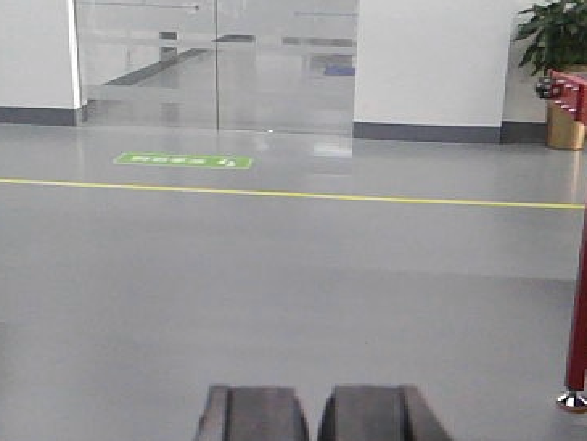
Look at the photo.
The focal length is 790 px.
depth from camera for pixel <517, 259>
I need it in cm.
Around 293.6 cm.
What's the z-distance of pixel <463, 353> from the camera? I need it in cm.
Around 218.4 cm.
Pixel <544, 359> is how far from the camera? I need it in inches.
Around 85.1 in.
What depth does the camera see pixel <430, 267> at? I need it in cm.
Around 282.6 cm.
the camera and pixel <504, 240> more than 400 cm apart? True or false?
False.
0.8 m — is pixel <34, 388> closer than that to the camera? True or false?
False.
